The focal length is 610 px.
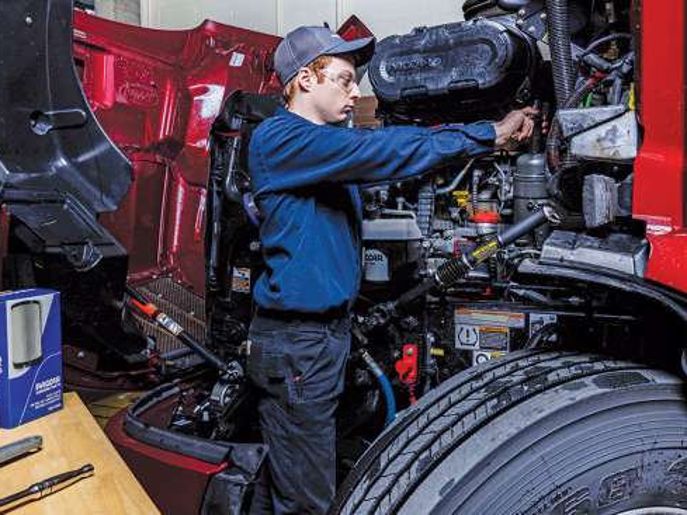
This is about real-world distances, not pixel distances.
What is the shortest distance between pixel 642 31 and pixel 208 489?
5.66 ft

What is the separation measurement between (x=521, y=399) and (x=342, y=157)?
0.75 metres

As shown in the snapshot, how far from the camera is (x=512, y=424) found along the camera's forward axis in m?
1.20

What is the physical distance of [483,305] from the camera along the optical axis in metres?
2.19

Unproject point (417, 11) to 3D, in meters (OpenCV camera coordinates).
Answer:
(0.52, -1.71, 4.25)

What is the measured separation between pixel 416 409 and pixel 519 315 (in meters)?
0.78

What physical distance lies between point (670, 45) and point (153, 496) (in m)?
2.01

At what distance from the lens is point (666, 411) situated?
1.19 metres

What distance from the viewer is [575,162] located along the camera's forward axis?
1.47m

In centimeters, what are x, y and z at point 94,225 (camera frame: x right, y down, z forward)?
(-91, -12, 223)

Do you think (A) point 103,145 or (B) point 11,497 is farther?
(A) point 103,145

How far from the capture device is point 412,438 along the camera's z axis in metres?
1.35

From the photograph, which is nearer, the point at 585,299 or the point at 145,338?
the point at 585,299

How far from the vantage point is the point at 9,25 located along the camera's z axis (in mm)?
2243

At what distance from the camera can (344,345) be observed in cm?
188

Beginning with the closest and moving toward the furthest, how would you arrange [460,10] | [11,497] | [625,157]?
[11,497]
[625,157]
[460,10]

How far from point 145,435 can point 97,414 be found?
68cm

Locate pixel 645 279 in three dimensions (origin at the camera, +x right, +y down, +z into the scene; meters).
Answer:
(0.56, 0.04, 1.14)

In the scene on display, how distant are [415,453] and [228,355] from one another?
159 cm

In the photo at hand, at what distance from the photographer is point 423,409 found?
1.44 m

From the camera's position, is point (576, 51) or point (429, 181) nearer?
point (576, 51)

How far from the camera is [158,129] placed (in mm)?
3700

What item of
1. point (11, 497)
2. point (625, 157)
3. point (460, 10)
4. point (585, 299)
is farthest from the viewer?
point (460, 10)
